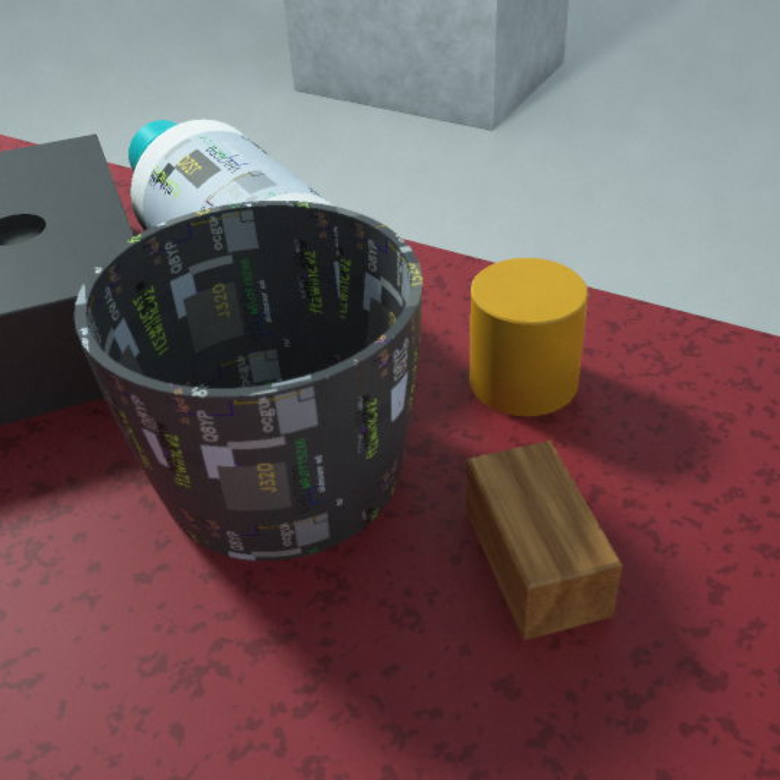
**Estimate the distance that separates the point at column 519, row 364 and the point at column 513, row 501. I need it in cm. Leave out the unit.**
6.2

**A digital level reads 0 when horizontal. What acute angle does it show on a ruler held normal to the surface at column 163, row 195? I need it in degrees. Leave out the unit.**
34

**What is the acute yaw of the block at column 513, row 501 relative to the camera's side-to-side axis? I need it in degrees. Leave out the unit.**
75

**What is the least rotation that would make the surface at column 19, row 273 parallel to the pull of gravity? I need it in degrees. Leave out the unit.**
90

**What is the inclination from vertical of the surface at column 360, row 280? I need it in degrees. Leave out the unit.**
6

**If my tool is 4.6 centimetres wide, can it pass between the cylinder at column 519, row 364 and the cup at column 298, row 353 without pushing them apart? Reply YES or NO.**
NO

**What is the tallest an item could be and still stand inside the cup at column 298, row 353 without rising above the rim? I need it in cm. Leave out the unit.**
6.4

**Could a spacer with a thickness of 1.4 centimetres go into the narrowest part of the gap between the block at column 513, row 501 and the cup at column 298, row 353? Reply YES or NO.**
YES

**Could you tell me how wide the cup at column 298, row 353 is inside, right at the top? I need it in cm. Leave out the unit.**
8.9

